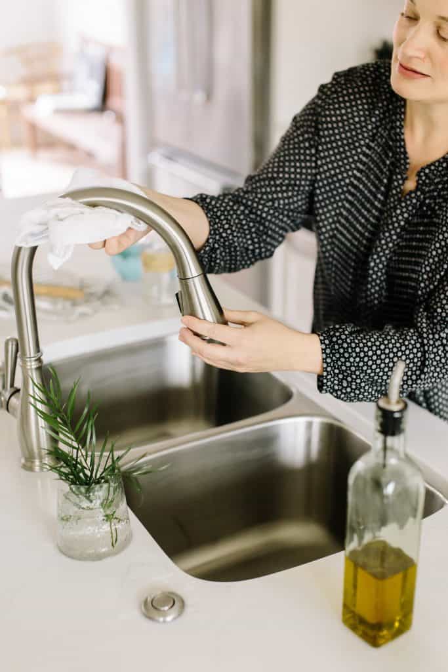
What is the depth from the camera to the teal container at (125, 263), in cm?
176.0
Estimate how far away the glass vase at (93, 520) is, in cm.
94.5
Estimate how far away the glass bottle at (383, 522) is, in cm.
77.1
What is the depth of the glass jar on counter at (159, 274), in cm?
169.2
